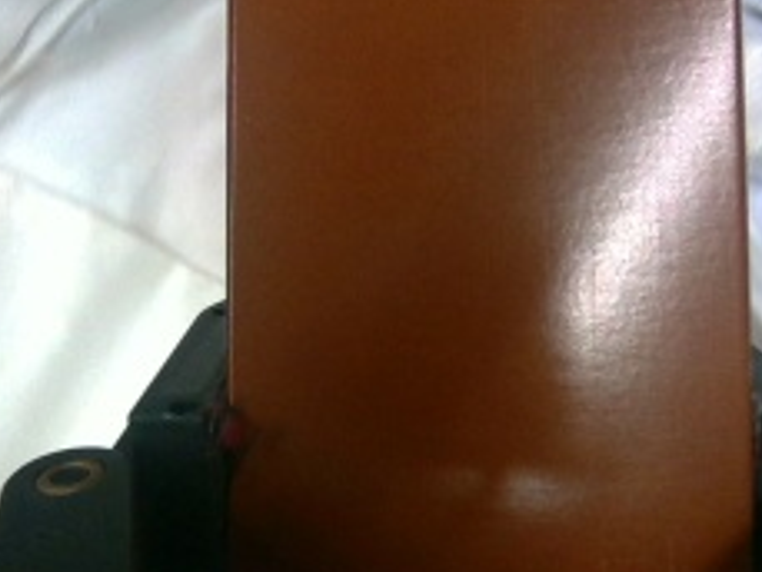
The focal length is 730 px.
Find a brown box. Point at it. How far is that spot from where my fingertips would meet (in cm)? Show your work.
Where the fingertips would meet: pixel (447, 374), depth ≈ 11.4 cm
Brown box: pixel (490, 493), depth ≈ 7.7 cm
Ahead = object depth - fingertip depth = 7.7 - 11.4 = -3.7 cm
Right of the fingertips ≈ 0.2 cm
Down from the fingertips ≈ 1.0 cm
Total distance = √(ahead² + right² + down²) = √((-3.7)² + 0.2² + 1.0²) = 3.8 cm
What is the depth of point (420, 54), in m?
0.08
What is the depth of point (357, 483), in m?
0.08
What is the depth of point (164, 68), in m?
0.24
